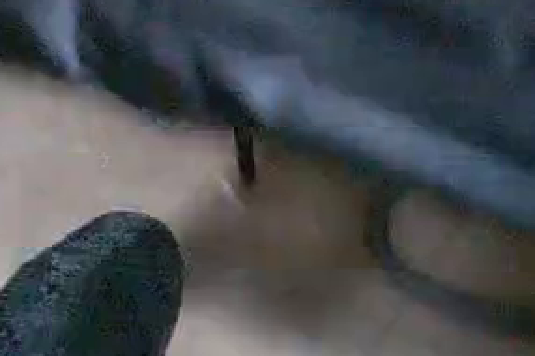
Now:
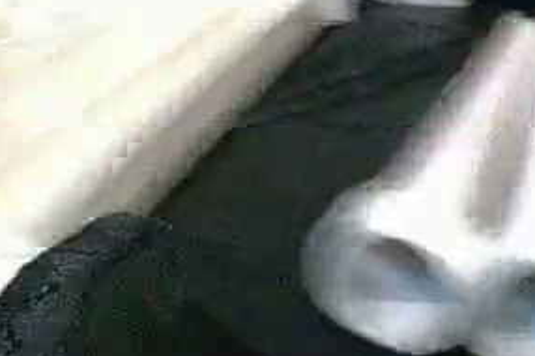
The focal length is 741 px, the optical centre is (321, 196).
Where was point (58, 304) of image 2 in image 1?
on the gripper
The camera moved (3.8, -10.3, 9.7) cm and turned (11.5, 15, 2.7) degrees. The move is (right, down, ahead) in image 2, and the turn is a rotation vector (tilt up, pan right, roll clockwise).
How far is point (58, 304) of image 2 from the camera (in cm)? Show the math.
Same point in image 1: it moves with the camera, so can't triangulate
Depth ~ 7.8 cm
